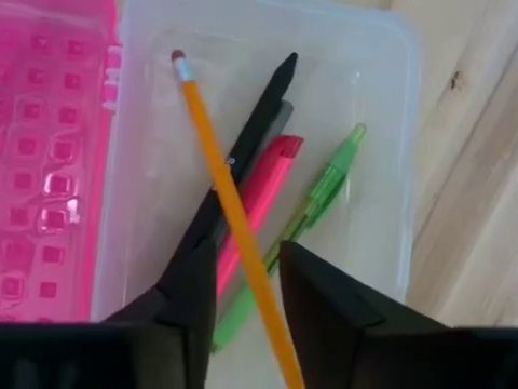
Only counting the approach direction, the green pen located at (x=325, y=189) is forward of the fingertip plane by 70 mm.
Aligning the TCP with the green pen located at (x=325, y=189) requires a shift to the right.
